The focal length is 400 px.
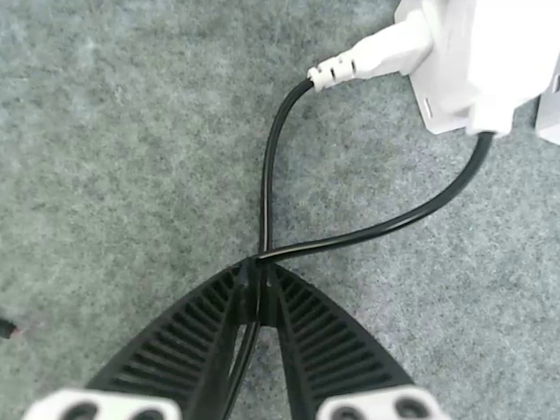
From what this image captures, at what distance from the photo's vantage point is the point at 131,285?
5.13 inches

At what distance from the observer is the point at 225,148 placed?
0.450ft

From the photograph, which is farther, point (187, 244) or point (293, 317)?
point (187, 244)

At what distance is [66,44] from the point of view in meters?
0.132

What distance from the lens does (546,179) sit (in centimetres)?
15.5

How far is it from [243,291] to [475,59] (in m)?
0.086

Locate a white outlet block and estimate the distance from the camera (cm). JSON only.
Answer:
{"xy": [482, 55], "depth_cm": 10.0}

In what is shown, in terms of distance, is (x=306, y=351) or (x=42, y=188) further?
(x=42, y=188)

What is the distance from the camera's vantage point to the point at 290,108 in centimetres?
13.4

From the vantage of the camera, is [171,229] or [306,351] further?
[171,229]

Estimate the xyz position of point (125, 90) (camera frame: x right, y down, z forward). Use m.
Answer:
(-0.050, -0.039, 0.134)

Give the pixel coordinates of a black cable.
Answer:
(269, 191)

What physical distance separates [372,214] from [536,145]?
0.239 feet

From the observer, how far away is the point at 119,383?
81 mm

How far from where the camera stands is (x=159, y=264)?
0.132 m

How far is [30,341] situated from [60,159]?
0.186 ft

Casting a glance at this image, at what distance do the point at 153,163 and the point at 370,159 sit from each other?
75 mm

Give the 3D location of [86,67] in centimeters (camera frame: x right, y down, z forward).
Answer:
(-6.3, -4.6, 13.2)

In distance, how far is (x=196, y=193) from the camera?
135 millimetres
